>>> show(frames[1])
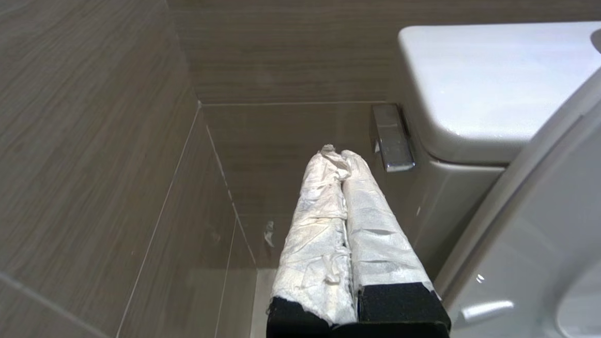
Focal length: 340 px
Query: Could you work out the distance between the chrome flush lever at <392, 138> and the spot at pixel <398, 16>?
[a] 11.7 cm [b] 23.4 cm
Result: [b]
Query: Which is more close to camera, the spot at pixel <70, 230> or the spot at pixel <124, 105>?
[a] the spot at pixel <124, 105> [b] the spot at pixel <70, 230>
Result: [b]
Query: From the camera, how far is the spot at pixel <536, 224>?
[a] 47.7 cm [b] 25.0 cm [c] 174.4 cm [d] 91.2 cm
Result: [b]
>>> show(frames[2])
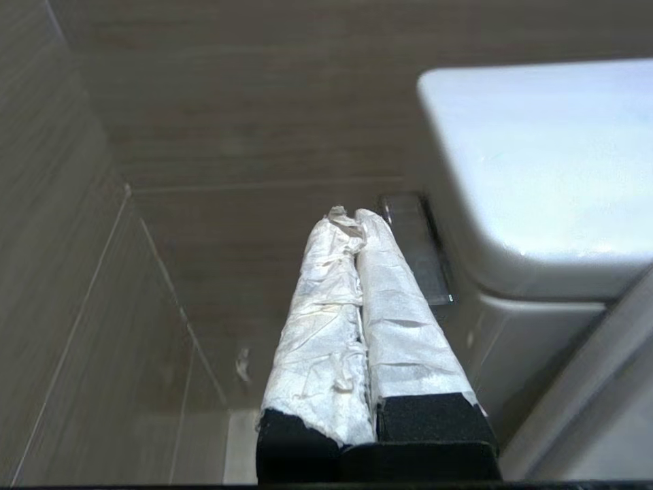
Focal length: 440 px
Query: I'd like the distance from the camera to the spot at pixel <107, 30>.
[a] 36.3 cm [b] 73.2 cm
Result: [a]
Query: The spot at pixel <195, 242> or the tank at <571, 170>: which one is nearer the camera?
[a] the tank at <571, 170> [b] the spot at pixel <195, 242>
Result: [a]
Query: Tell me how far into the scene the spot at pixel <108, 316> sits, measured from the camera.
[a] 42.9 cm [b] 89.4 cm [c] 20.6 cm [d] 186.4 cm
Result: [a]
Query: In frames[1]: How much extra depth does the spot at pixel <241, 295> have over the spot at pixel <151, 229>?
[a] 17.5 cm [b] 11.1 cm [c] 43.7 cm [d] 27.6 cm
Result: [c]
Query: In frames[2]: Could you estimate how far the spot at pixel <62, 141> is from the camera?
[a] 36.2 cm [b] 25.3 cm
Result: [a]
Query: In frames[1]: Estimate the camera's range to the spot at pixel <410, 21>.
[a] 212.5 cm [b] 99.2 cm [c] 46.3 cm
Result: [c]
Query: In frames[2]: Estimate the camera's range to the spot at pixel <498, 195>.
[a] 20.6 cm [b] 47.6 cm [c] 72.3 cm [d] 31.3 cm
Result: [a]
